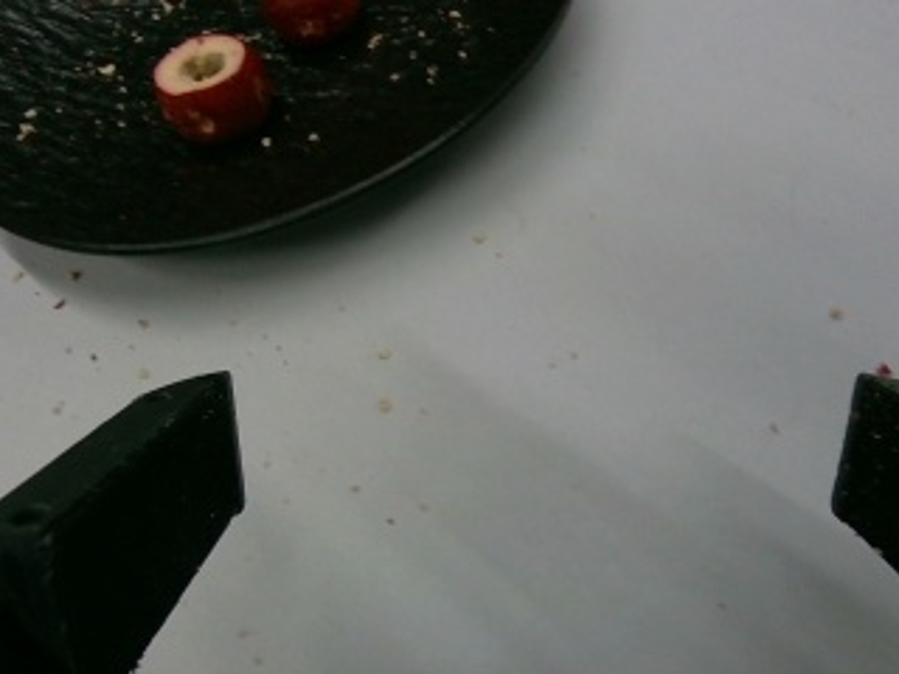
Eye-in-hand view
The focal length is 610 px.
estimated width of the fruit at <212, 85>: 3.0 cm.
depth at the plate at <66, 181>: 17.2 cm.
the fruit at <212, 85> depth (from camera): 16.1 cm.
